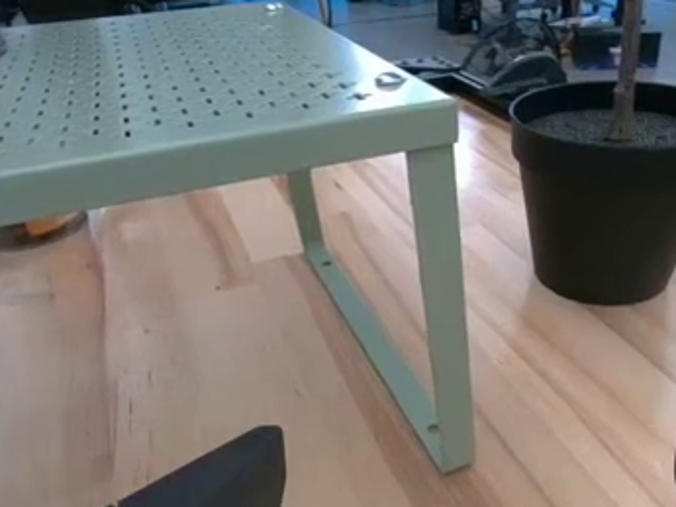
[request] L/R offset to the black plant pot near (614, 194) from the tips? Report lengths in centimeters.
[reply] Right 8.1 cm.
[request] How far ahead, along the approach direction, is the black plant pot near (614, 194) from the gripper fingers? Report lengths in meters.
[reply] 0.219 m.
